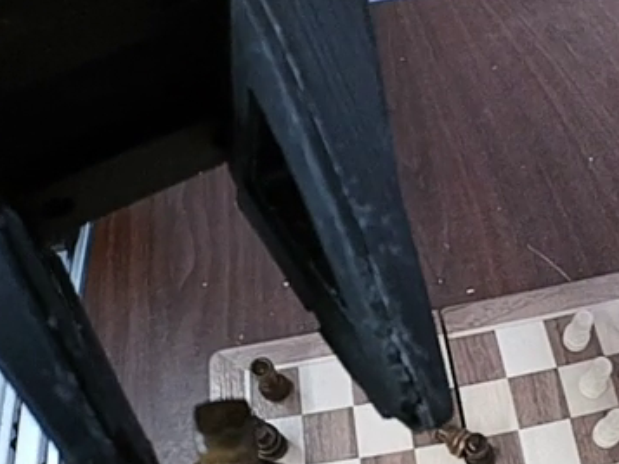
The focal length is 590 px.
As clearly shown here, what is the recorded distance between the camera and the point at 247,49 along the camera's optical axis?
0.087 meters

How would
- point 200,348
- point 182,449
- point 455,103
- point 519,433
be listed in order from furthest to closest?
point 455,103 → point 200,348 → point 182,449 → point 519,433

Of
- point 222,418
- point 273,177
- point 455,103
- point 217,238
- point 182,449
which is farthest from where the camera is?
point 455,103

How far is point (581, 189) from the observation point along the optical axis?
1.321 ft

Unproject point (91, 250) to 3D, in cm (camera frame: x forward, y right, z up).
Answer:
(47.1, -18.3, -1.4)

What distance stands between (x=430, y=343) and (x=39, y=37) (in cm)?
7.1

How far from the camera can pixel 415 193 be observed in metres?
0.433

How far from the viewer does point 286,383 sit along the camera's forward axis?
33.0 centimetres

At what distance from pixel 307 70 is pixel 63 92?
4.1 cm

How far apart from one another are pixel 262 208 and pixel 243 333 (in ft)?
0.931

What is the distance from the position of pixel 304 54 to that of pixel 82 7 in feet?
0.108

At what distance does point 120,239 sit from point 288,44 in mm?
422

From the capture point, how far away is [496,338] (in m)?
0.323

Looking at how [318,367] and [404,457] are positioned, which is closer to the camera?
[404,457]

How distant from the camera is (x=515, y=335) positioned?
321 mm

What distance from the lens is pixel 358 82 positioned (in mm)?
79

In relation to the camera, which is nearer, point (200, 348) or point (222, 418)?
point (222, 418)

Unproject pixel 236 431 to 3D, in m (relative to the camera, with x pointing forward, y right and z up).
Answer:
(0.059, -0.008, -0.021)

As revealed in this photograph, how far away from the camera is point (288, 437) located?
31.5 centimetres

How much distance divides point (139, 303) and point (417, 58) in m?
0.329

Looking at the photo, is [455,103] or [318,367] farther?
[455,103]

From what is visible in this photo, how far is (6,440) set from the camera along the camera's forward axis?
0.373 meters

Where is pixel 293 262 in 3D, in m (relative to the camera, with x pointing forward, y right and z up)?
(0.110, -0.003, -0.006)
